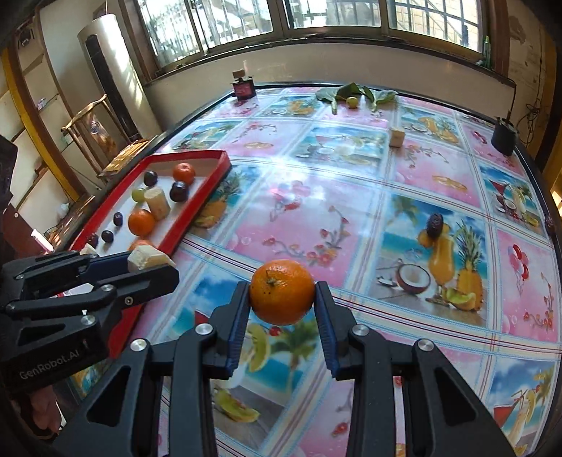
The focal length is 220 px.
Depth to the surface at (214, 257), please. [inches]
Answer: 8.4in, roughly.
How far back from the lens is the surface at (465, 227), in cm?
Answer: Somewhere near 17.8cm.
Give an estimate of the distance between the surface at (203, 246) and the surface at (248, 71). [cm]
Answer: Straight line: 136.5cm.
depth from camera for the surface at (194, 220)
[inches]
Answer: Maybe 10.0in.
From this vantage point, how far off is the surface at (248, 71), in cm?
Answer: About 113.6cm.
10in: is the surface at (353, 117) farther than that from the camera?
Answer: Yes
